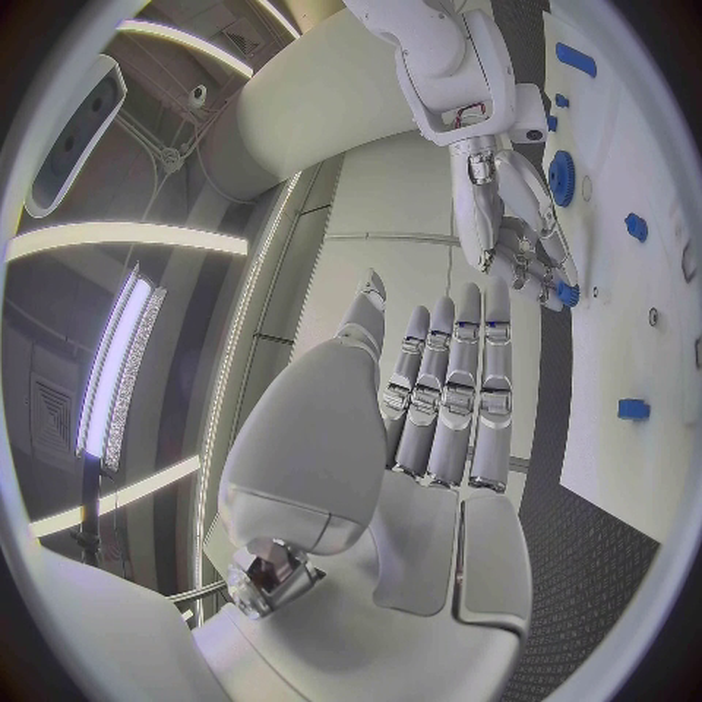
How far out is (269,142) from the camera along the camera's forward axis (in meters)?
0.939

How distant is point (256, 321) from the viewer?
1611mm

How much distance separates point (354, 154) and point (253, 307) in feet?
4.197

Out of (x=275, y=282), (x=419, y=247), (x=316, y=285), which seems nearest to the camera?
(x=419, y=247)

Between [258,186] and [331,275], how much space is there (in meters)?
0.914

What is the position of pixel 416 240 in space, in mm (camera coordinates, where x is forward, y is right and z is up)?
(936, 313, 460)

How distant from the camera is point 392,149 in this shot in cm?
110.1

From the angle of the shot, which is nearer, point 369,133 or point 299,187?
point 369,133

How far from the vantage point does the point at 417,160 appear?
1.006 meters

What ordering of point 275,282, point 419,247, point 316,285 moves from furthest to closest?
point 275,282 → point 316,285 → point 419,247

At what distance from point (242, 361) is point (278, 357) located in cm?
34.3

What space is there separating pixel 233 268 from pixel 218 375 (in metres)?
0.663

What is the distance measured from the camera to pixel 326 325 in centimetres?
105.8

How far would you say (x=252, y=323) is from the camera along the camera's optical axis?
157.6 centimetres

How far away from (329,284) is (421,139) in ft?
3.425

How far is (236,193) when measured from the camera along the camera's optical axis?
4.095 feet

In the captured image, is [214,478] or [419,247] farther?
[214,478]

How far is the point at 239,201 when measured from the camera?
132.0 cm

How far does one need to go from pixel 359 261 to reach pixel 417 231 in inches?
13.25

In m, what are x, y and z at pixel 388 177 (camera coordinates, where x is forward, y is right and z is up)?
(1.072, 0.211, 0.884)

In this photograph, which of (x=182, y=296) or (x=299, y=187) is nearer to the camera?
(x=182, y=296)

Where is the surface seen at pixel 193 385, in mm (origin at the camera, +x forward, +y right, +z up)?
(1260, -1249, -200)

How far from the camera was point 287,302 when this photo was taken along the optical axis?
62.57 inches
